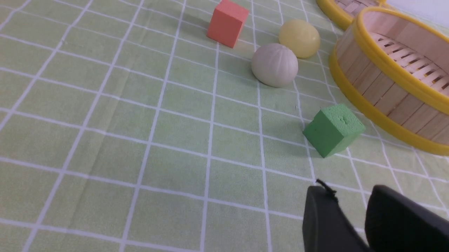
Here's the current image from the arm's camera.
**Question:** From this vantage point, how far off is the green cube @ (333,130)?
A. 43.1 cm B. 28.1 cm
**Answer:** B

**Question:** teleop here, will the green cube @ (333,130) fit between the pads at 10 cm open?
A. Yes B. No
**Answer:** A

